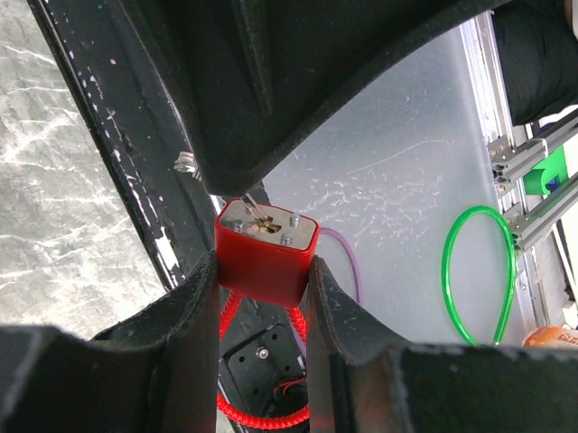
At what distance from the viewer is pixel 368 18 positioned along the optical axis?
7.4 cm

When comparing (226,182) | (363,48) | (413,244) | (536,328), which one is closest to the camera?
(363,48)

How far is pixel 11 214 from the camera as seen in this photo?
28.6 centimetres

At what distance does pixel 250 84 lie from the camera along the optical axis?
0.09 metres

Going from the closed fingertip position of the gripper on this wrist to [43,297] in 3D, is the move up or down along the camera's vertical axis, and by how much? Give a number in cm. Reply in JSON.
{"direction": "down", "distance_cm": 4.4}

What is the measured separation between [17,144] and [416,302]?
47.1cm

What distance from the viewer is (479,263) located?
0.59 m

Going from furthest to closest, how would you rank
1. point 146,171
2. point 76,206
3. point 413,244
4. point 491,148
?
1. point 491,148
2. point 413,244
3. point 146,171
4. point 76,206

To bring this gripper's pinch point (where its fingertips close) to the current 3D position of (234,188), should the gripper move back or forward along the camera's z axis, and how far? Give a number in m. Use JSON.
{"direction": "back", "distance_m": 0.033}

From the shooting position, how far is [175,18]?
8.5 cm

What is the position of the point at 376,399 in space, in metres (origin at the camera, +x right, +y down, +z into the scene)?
(0.009, 0.019, 0.040)

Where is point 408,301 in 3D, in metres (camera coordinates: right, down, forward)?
(0.157, 0.112, 0.511)

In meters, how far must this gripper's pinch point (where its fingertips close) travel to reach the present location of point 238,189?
0.04

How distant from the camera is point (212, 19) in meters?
0.08

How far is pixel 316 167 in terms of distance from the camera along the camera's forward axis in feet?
1.40

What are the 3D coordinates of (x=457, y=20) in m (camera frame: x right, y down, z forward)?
(0.027, -0.032, 0.063)

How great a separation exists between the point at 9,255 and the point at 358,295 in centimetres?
34.7

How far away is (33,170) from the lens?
292 millimetres

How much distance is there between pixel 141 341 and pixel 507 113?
0.70m

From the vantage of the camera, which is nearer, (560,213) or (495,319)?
(495,319)

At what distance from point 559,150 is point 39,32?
0.79 metres

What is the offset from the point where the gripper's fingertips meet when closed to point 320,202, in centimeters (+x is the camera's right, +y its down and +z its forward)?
(4.1, -3.4, 28.2)

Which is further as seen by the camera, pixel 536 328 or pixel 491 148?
pixel 536 328

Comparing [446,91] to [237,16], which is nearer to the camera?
[237,16]

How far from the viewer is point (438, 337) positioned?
1.786 feet

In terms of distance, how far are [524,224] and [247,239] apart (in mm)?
657

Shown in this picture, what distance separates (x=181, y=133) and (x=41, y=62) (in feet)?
0.38
